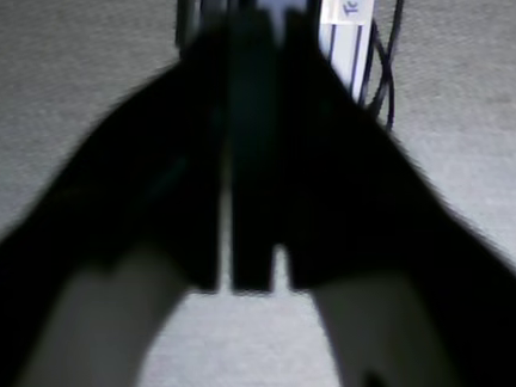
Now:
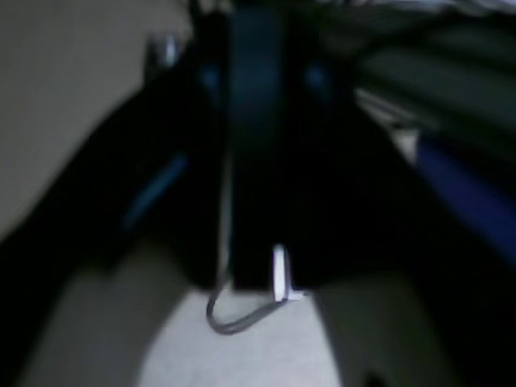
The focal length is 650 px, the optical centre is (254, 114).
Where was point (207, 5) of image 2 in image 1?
out of view
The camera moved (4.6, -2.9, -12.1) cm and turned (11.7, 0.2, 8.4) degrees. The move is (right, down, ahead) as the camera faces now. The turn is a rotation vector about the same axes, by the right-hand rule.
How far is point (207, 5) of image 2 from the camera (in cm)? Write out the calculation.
Same point in image 1: out of view, so can't triangulate
Estimated depth ≈ 86.3 cm
